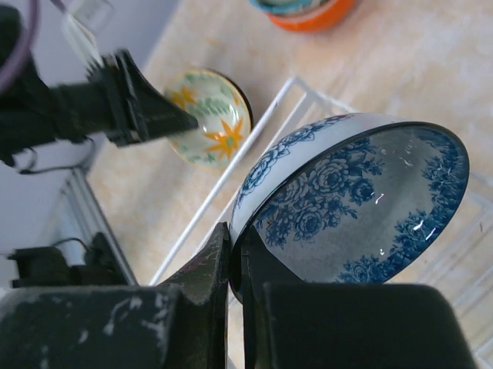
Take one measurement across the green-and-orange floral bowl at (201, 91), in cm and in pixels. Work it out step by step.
True size ≈ 11.5 cm
Edge pixels: (178, 153), (228, 80)
Apparent size = √((228 - 178)² + (153 - 80)²) = 88 px
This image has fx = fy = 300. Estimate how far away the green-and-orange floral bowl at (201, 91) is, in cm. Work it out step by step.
Distance from the camera = focal length · true size / apparent size = 300 · 11.5 / 88 = 39.2 cm
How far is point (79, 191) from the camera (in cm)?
65.6
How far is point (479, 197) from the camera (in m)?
0.243
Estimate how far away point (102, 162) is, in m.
0.621
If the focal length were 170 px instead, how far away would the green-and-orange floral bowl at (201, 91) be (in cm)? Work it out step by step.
Distance from the camera = focal length · true size / apparent size = 170 · 11.5 / 88 = 22.2 cm
